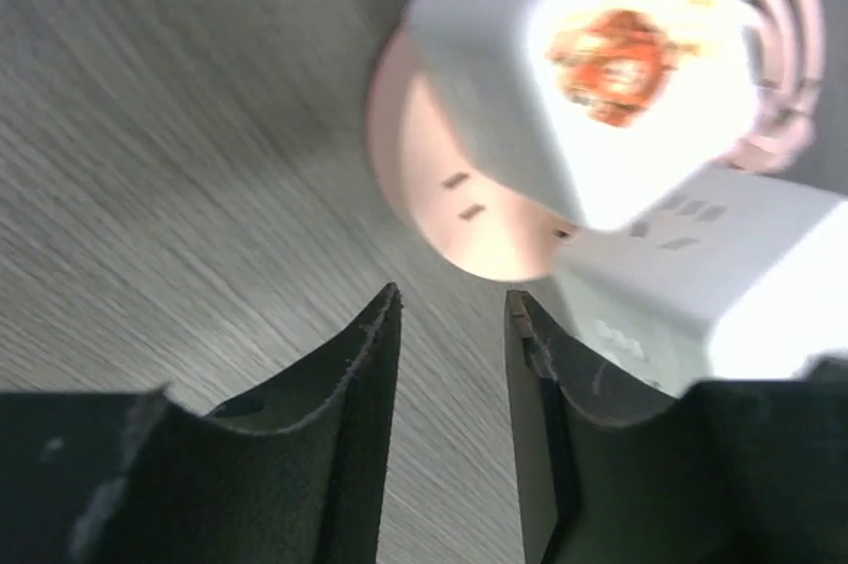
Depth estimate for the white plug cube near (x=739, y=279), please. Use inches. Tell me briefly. It's roughly 5.4 in from the lens.
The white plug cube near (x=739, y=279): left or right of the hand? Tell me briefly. Right, as far as I can tell.
